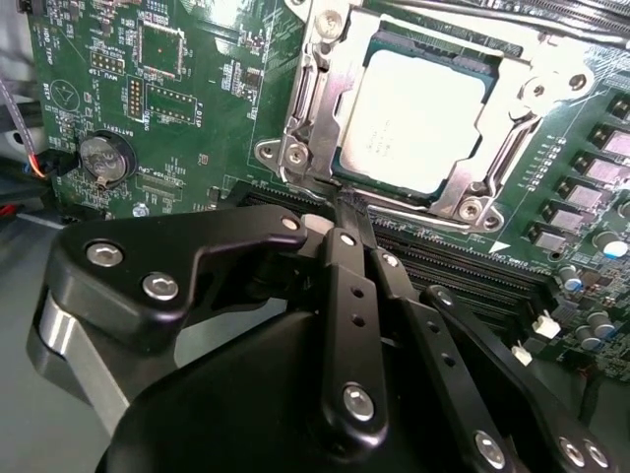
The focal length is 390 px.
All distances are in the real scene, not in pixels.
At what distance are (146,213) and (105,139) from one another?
0.123 ft

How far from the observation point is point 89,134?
0.163 metres

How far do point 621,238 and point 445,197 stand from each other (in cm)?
7.0

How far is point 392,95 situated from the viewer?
0.128 meters

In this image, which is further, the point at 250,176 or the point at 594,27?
the point at 250,176

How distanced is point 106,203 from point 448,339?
161mm

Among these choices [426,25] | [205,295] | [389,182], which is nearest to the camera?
[205,295]

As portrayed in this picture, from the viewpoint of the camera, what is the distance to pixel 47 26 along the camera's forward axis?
5.57 inches

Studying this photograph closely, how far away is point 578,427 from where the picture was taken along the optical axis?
0.282 ft

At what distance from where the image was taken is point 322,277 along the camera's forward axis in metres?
0.104

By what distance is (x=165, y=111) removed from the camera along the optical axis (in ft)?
0.500

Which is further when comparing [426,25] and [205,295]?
[426,25]

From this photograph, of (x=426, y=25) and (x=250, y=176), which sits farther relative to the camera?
(x=250, y=176)

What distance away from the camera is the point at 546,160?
0.139 meters

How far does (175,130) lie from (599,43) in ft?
0.488

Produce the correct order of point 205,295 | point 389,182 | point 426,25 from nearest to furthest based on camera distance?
1. point 205,295
2. point 426,25
3. point 389,182

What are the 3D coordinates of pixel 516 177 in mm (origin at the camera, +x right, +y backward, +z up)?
(76, -145, 21)

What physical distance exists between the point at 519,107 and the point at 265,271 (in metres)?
0.099

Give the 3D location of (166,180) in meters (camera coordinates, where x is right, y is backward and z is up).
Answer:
(-0.064, -0.169, 0.023)

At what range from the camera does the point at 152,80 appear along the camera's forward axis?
5.77 inches

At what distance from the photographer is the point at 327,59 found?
129mm

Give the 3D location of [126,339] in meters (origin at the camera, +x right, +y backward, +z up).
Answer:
(-0.034, -0.070, -0.019)

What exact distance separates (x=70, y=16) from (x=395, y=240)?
5.84 inches
